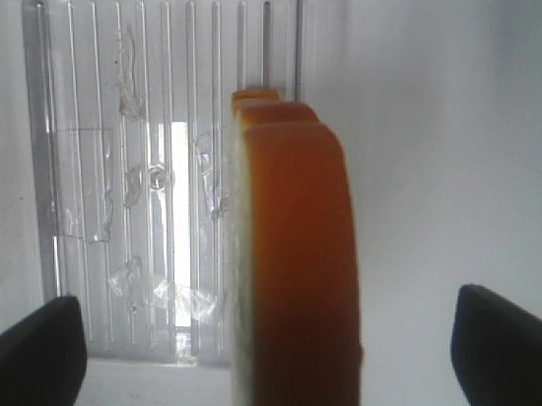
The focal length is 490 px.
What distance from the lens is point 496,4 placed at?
7.56 inches

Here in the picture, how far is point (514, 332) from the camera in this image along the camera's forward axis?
9.6 centimetres

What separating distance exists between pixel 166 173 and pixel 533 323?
158 mm

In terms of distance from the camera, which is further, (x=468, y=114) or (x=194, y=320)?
(x=194, y=320)

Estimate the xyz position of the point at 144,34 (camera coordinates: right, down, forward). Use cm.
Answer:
(-5.3, -7.1, 20.7)

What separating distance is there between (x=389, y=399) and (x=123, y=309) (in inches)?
5.15

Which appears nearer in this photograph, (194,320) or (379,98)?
(379,98)

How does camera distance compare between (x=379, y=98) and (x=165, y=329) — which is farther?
(x=165, y=329)

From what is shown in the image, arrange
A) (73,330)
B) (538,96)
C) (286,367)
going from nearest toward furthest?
(286,367)
(73,330)
(538,96)

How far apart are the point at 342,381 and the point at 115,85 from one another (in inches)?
6.69

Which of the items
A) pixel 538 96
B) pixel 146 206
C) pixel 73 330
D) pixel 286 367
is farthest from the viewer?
pixel 146 206

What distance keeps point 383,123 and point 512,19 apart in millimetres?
61

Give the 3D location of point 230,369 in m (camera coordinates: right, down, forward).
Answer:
(-0.019, 0.079, 0.235)

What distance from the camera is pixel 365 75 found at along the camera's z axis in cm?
20.1

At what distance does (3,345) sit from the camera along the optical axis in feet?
0.301

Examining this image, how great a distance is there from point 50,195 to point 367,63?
15.2 centimetres

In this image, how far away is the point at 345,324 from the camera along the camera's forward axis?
0.088 meters

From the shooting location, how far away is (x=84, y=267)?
0.233m

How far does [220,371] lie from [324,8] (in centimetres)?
16.9

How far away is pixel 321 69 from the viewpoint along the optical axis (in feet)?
0.667

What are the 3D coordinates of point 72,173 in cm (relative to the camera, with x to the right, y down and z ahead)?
(-9.0, -1.3, 22.2)

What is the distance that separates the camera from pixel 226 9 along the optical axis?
20.1 cm

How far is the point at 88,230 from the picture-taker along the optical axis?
0.746 ft
